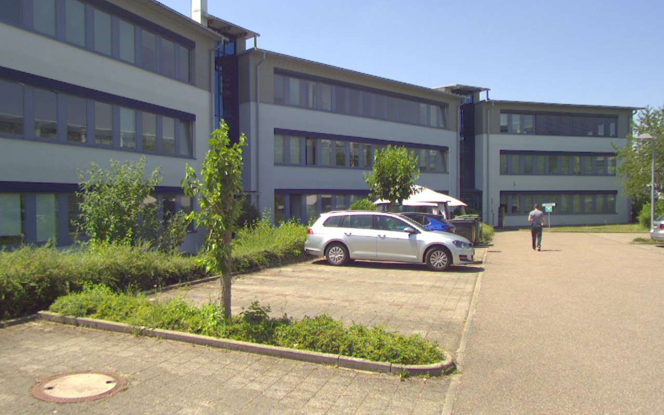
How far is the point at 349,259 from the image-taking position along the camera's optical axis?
1524 centimetres

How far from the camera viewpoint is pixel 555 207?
37927 mm

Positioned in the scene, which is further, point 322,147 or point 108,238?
point 322,147

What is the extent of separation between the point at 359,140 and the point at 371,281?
75.1 ft

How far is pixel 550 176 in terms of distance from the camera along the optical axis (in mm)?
45182

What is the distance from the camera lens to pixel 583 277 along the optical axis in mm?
11788

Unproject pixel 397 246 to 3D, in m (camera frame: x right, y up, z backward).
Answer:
(1.64, -0.97, -13.58)

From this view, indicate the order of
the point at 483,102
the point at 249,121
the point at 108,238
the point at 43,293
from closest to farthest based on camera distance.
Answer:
the point at 43,293
the point at 108,238
the point at 249,121
the point at 483,102

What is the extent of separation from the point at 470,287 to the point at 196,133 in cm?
1618

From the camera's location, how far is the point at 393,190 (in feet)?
52.5

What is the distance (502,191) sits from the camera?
43.4 meters

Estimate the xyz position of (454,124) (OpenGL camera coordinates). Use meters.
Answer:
(9.18, 6.07, -40.48)

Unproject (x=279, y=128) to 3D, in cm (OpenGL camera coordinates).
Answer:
(-287, 416, -2803)

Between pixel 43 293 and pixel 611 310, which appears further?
pixel 611 310

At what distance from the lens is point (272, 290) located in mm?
9327

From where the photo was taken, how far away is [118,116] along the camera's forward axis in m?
18.5

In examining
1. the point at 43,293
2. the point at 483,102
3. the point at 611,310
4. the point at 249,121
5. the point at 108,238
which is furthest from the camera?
the point at 483,102

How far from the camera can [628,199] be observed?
158 feet

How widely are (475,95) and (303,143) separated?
1989 centimetres

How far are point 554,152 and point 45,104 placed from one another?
137 ft

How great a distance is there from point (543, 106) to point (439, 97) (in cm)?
1023

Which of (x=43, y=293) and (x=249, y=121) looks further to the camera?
(x=249, y=121)

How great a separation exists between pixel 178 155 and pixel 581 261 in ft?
50.6
